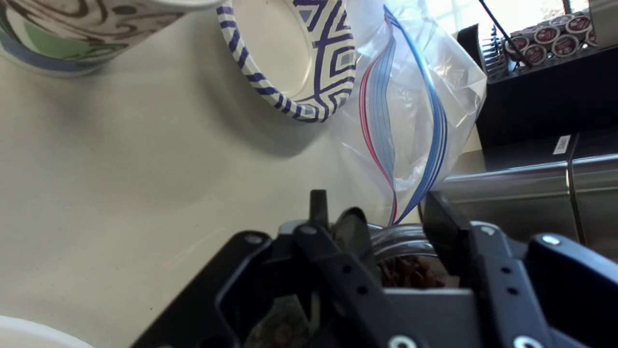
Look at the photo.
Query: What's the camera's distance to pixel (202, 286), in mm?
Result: 95 millimetres
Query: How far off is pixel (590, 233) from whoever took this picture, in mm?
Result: 365 millimetres
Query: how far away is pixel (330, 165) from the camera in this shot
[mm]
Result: 343 millimetres
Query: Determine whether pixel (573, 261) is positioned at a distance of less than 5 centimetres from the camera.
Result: no
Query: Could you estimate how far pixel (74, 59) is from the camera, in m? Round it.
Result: 0.16 metres
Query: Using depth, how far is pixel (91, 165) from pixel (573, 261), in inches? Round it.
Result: 9 inches
